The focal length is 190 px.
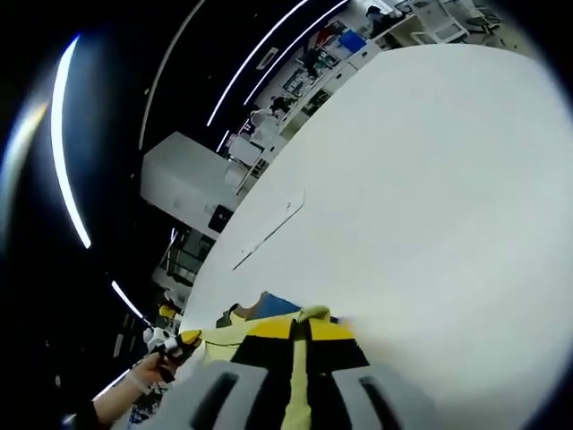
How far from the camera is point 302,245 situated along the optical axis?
240 mm

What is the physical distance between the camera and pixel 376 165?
0.187 meters

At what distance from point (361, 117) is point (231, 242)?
0.628m

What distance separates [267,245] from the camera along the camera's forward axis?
348 mm

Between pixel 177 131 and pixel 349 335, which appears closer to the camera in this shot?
pixel 349 335

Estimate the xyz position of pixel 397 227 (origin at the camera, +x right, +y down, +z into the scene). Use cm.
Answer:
(7.6, -0.1, 12.9)

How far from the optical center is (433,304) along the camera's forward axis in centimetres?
7.8

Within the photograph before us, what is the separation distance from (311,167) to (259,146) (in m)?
2.086

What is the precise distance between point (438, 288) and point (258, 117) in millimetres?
4429

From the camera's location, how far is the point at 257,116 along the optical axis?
359.9cm

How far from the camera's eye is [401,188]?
142 millimetres

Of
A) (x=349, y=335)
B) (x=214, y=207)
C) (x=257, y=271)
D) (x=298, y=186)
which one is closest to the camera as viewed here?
(x=349, y=335)

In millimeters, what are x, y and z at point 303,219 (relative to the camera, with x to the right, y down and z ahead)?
(11, -13, 273)

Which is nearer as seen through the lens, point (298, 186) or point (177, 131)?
point (298, 186)

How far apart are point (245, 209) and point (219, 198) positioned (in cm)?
208.9

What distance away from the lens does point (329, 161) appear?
307 millimetres

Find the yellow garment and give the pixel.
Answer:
(235, 334)

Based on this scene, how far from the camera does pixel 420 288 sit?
0.091 m
